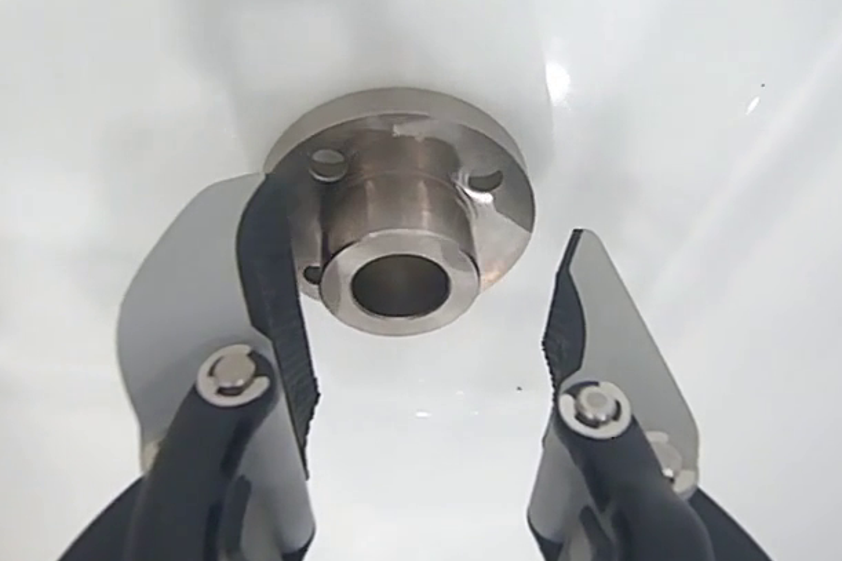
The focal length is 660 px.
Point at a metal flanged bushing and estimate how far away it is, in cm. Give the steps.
Location: (407, 190)
Edges: (371, 91), (443, 324)
Span in pixels = sqrt((443 - 371)**2 + (324 - 91)**2) = 244 px
Real span ~ 5.0 cm
Distance = focal length * real span / span in pixels = 660 * 5.0 / 244 = 13.5 cm
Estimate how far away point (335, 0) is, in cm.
10.8
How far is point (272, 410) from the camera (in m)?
0.08
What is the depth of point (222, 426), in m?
0.08
